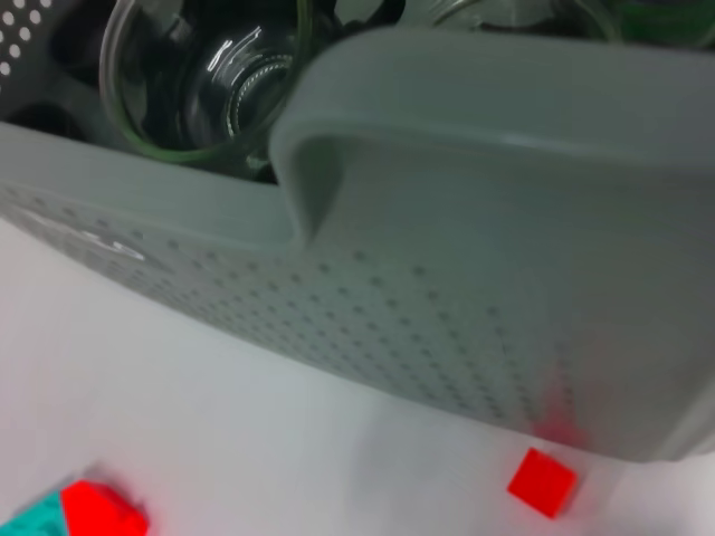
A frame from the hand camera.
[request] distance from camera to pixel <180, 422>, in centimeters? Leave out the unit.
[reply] 26.1
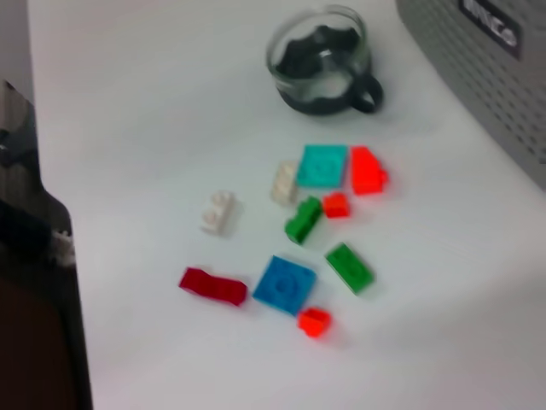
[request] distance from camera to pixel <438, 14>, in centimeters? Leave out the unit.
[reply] 31.8
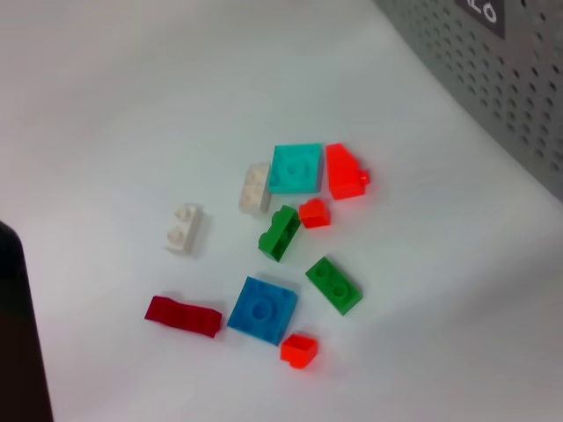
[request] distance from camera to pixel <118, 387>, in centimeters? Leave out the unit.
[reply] 32.3
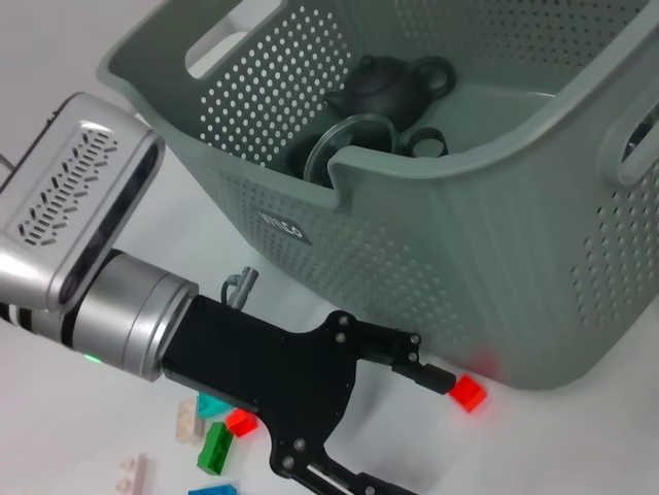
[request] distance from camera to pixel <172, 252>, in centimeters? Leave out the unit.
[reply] 60.6
